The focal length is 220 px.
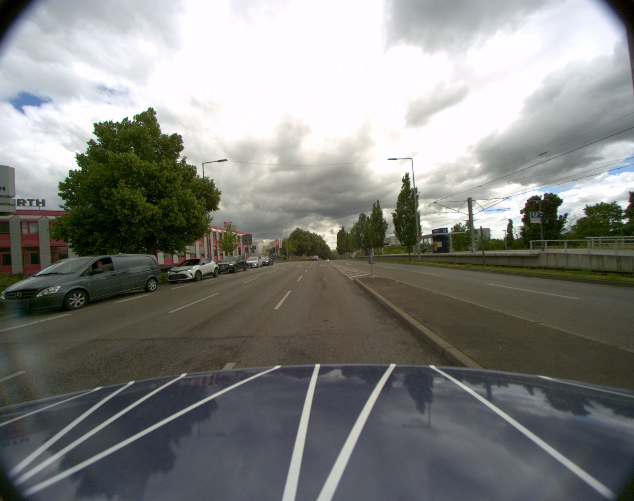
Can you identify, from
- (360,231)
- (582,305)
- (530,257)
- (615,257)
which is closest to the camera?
(582,305)

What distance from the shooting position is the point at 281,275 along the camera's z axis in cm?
1712

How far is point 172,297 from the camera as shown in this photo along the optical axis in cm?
925

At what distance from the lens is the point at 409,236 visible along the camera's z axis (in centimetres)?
2547

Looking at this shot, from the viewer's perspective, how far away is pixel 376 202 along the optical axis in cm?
3700

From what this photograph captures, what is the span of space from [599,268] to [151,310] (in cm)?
2309

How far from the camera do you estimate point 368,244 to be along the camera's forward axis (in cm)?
4131

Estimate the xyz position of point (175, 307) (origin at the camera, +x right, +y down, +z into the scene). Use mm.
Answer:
(-4887, 1850, 7627)

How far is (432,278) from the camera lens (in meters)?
11.9

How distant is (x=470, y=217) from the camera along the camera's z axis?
84.9 ft

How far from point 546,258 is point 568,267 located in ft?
4.78

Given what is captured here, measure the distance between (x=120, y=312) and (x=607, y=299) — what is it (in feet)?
48.4

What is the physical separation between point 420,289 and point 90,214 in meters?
18.1

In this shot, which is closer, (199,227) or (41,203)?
(199,227)

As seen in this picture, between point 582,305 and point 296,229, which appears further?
point 296,229

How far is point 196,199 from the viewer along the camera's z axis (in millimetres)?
17741

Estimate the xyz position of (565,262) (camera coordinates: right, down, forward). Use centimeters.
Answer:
(1675, 63, 1508)

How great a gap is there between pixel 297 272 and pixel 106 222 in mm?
12737

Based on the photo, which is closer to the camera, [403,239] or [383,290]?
[383,290]

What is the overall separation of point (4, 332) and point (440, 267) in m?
21.4

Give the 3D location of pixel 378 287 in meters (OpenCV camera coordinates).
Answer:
(2.42, 1.40, 9.02)

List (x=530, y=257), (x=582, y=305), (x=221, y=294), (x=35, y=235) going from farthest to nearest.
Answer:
(x=35, y=235)
(x=530, y=257)
(x=221, y=294)
(x=582, y=305)

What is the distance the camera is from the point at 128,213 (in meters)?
12.0
